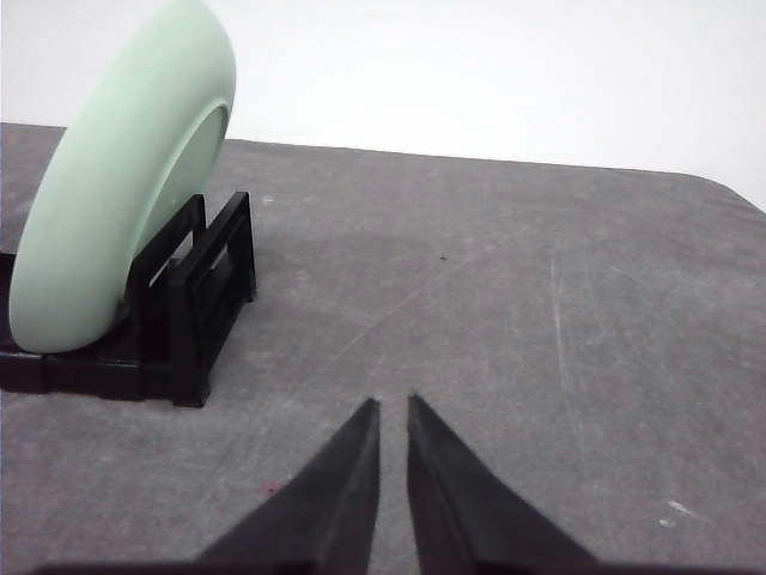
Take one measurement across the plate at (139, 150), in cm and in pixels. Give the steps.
Real span ≈ 17.5 cm
Edge pixels: (14, 339), (223, 29)
Span in the image = √((223 - 14)² + (339 - 29)²) = 374 px
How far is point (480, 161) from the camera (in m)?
0.702
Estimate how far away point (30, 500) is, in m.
0.237
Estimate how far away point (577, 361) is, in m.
0.352
